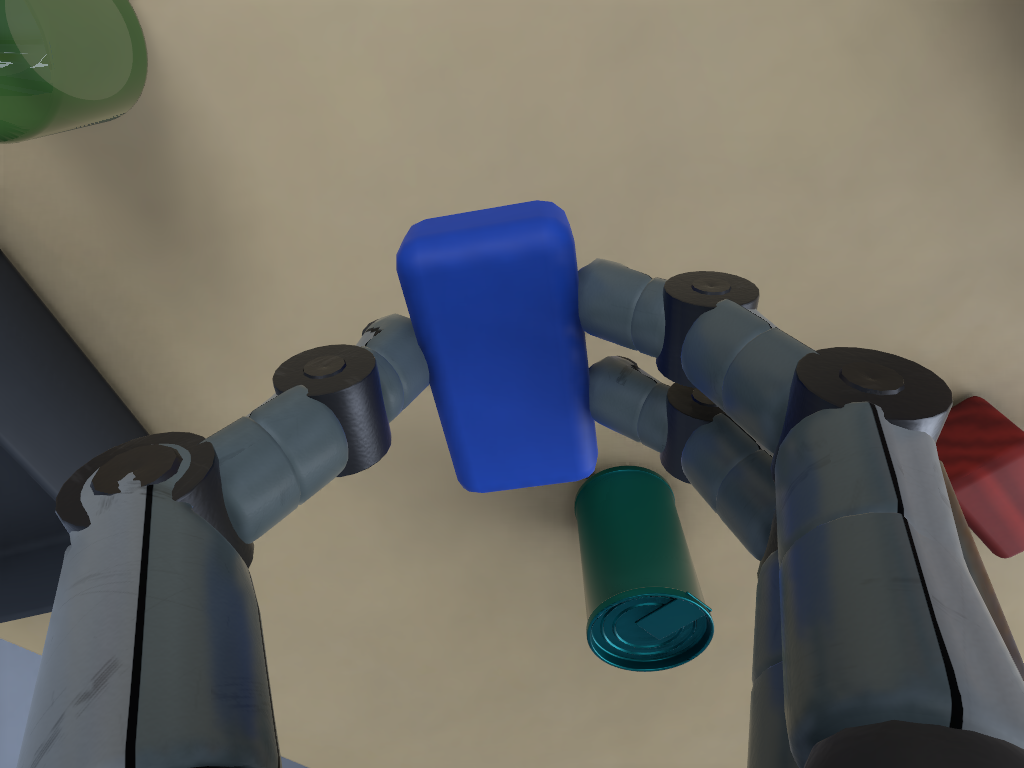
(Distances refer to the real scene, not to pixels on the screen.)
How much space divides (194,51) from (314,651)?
0.300m

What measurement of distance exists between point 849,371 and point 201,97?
19.7 centimetres

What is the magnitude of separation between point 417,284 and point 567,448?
5.0 cm

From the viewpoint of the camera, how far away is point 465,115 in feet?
0.595

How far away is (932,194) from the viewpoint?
0.191 metres

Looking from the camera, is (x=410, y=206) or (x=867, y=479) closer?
(x=867, y=479)

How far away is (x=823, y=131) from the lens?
0.182 m

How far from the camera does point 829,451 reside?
0.064 metres

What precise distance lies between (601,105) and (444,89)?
4.9 centimetres

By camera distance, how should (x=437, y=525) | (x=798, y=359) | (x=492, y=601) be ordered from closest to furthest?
(x=798, y=359), (x=437, y=525), (x=492, y=601)

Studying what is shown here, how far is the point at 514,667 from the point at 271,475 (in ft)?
0.960

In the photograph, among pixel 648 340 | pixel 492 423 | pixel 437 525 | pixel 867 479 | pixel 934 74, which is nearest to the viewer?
pixel 867 479

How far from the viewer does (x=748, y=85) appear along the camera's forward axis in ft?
0.575

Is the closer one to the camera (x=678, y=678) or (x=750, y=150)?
(x=750, y=150)

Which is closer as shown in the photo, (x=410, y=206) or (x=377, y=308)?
(x=410, y=206)

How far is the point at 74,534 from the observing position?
7.3 cm

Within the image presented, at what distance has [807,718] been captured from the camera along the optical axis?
45mm

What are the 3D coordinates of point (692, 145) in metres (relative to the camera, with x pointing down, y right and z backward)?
(-0.076, 0.058, -0.185)

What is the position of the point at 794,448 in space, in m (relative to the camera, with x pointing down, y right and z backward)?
(0.008, 0.034, -0.069)

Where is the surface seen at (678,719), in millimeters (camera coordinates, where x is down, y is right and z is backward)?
(210, 104, -362)

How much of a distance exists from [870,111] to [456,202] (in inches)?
5.21

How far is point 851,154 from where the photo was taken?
0.185m

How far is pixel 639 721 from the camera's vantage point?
0.364 m
